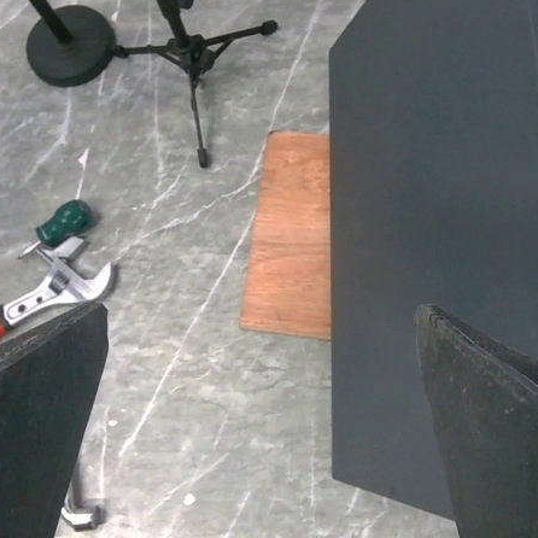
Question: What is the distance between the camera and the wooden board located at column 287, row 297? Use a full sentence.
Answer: From the viewpoint of this photo, the wooden board located at column 287, row 297 is 53 centimeters away.

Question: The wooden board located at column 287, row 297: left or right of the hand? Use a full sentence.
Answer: To line up with the wooden board located at column 287, row 297, the gripper must shift right.

